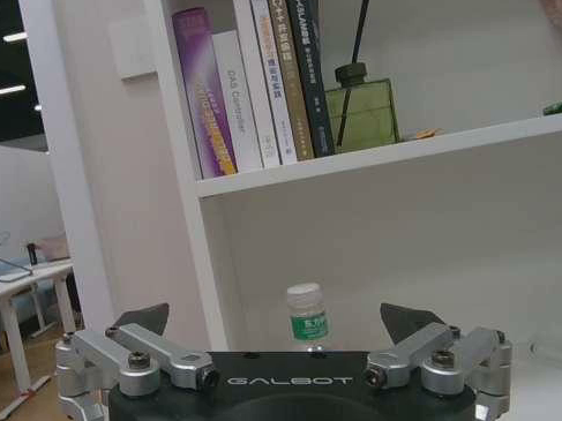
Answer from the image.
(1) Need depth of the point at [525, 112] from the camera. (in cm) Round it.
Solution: Somewhere near 73 cm.
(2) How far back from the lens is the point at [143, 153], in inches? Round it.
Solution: Approximately 28 in.
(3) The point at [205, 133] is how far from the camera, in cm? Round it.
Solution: It's about 54 cm away.
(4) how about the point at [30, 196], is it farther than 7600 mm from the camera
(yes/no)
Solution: no
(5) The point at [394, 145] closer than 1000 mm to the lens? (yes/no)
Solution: yes
